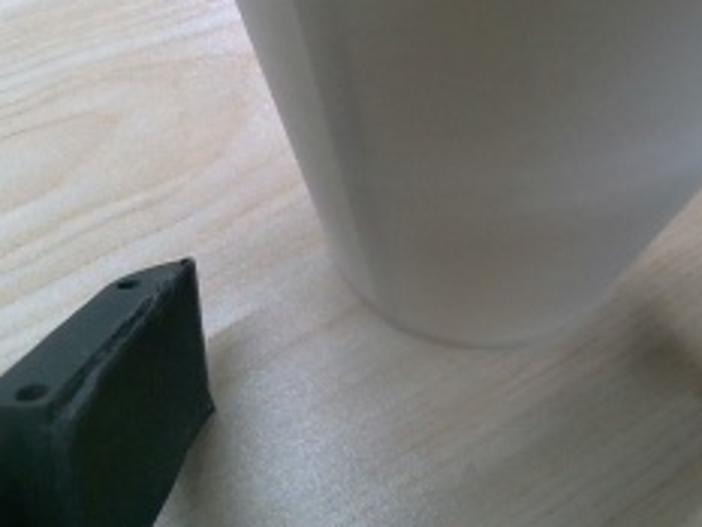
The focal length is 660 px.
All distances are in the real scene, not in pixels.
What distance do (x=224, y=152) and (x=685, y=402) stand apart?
95mm

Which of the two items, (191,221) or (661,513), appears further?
(191,221)

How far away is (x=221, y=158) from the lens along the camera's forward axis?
131 mm

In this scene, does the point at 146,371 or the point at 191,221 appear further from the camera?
the point at 191,221

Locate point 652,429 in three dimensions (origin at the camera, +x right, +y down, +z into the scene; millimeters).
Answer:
(47, 26, 98)

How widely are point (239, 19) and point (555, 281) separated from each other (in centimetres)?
10.6

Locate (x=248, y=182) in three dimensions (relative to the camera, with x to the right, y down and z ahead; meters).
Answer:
(-0.019, -0.016, 0.128)

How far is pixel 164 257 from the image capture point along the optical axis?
4.73 inches

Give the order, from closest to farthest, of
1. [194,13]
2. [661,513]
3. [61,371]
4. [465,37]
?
[465,37]
[61,371]
[661,513]
[194,13]

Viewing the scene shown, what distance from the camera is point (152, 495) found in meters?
0.077

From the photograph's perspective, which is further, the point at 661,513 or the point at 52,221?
the point at 52,221

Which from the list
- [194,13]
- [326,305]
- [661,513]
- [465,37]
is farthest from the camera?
[194,13]

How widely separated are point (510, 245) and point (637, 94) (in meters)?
0.024

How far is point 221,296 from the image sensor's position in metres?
0.116

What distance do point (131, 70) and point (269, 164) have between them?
0.042m

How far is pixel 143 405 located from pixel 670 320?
0.275 feet

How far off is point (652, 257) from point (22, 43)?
14.1 centimetres

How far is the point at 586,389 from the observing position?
4.03 inches

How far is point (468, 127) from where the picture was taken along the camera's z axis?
0.050 m

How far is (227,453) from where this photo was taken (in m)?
0.102

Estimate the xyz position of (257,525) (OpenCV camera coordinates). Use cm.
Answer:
(-1.3, 3.8, 9.6)

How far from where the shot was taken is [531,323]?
100mm

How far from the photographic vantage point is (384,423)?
4.03 inches
